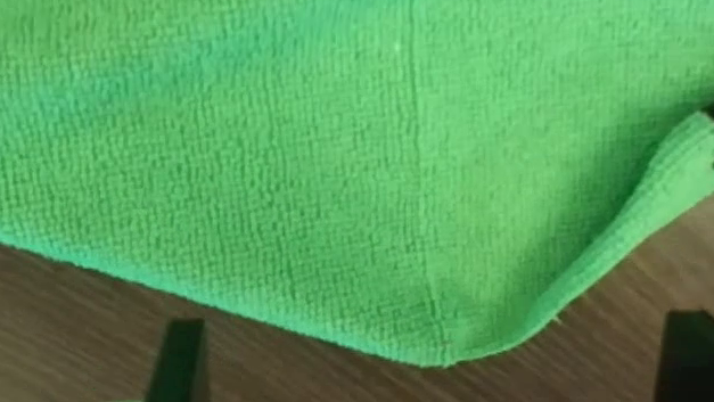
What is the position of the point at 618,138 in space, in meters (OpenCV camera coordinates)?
(0.070, -0.017, 0.234)

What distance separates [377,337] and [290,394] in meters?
0.036

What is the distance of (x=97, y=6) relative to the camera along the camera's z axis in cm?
21.1

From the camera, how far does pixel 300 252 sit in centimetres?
22.6

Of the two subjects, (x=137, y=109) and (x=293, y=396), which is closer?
(x=137, y=109)

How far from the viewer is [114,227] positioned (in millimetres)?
217

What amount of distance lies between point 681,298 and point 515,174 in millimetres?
66

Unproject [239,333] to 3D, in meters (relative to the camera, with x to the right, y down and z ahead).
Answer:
(-0.034, 0.038, 0.238)

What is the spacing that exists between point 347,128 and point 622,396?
0.388 feet

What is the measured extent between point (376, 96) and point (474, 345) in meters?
0.075

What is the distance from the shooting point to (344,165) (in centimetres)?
22.8

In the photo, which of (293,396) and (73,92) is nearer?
(73,92)

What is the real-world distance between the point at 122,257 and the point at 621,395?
0.504 ft

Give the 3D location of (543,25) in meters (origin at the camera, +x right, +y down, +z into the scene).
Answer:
(0.048, -0.046, 0.226)

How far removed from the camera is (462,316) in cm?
23.5

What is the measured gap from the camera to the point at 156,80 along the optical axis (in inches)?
8.45

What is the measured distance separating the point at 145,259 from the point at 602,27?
0.135m

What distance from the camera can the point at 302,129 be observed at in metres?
0.225

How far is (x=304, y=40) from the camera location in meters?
0.221

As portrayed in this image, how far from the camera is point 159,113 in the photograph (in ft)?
0.714

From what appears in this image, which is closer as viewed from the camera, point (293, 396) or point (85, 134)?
point (85, 134)
